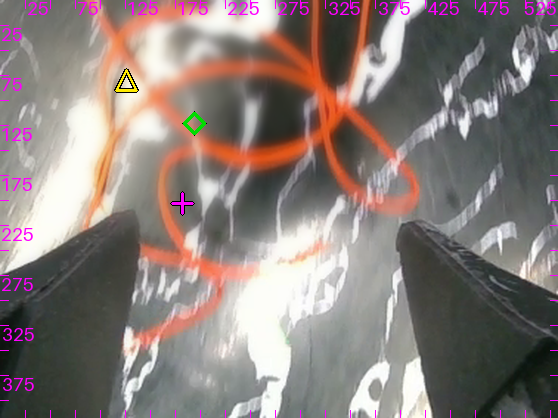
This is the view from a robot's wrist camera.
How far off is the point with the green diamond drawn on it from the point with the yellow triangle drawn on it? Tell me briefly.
Best guess: 2.9 centimeters.

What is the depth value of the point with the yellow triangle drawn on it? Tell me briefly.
Maybe 21.0 centimeters.

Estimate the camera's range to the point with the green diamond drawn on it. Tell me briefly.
Around 21.4 centimeters.

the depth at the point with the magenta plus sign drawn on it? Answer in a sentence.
I'd estimate 22.2 centimeters.

